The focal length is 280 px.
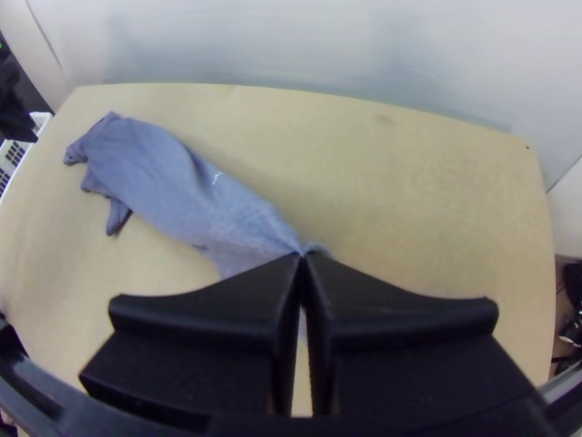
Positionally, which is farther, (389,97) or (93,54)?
(93,54)

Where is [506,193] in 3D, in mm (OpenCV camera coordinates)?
(334, -28, 336)

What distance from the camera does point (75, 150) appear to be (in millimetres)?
449

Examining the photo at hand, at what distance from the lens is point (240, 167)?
40.4 centimetres

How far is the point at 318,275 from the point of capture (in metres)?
0.073

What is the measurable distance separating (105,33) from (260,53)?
51.7 centimetres

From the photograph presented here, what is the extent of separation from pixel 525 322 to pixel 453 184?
0.767 ft

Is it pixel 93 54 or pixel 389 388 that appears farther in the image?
pixel 93 54

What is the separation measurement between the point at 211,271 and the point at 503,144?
510 millimetres

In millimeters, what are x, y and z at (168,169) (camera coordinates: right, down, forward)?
(-178, -66, 370)

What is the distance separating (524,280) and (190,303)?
1.376 feet

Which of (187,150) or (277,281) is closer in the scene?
(277,281)

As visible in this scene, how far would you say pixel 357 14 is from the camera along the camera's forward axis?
1.290 ft

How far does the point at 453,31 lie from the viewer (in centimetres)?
35.2

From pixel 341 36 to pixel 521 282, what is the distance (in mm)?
528

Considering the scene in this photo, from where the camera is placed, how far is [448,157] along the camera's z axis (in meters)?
0.374

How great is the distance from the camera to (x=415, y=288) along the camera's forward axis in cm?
30.5

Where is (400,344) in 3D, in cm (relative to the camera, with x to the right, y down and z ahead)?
(1.7, 2.1, 3.9)

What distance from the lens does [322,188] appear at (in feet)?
1.230

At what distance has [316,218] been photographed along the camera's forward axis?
358 mm

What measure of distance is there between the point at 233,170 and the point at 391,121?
10.43 inches

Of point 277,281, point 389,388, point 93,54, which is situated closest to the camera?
point 389,388

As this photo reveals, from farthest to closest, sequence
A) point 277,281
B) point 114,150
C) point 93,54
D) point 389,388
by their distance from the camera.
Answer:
point 93,54
point 114,150
point 277,281
point 389,388
